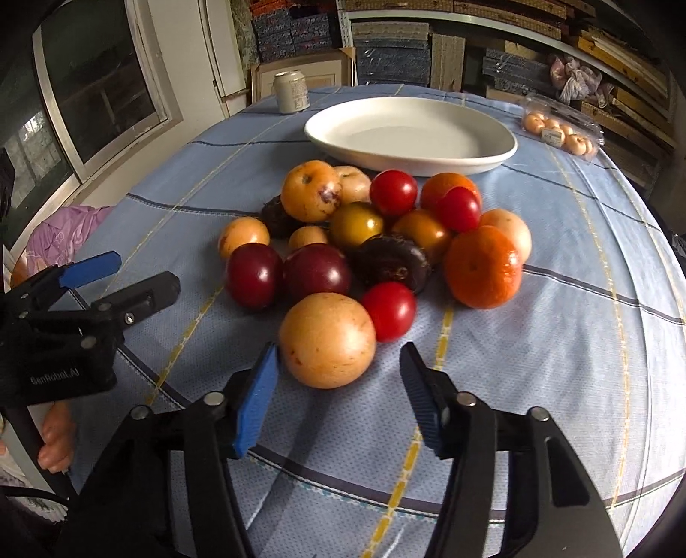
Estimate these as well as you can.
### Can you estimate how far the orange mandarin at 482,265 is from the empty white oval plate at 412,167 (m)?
0.139 m

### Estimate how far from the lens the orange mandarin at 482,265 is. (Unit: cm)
13.7 cm

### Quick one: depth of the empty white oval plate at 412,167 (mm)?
231 mm

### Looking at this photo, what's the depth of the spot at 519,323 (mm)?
145 mm

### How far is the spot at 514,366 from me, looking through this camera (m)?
0.129 m

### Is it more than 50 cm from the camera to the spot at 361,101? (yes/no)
No

